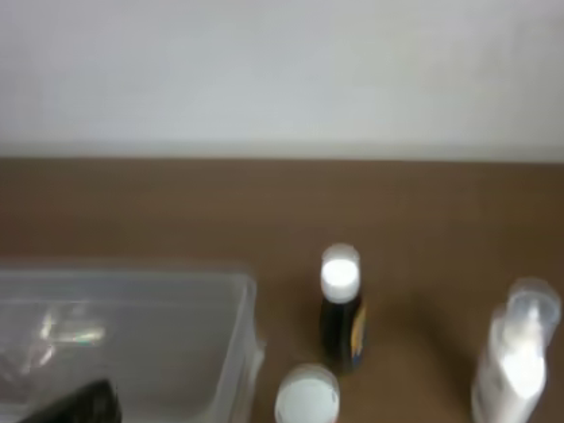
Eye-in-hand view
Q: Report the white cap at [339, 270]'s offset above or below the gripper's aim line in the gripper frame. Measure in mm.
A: 87 mm down
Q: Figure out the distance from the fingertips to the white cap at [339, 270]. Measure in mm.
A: 238 mm
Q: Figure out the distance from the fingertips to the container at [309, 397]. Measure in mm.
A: 146 mm
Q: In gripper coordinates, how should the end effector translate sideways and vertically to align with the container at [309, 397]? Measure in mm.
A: 10 mm to the left, 101 mm down
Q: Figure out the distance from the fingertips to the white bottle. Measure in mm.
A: 225 mm
